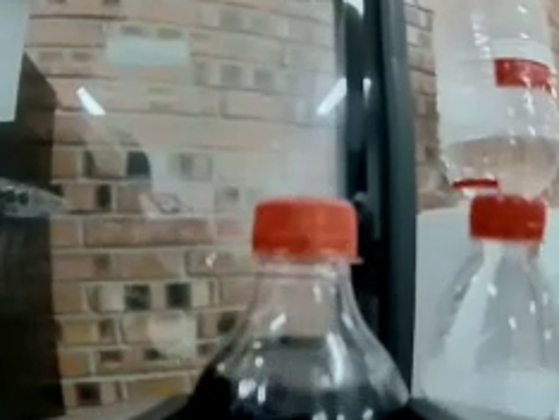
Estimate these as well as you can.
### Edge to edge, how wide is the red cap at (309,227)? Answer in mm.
15 mm

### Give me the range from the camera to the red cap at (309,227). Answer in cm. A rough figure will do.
9 cm

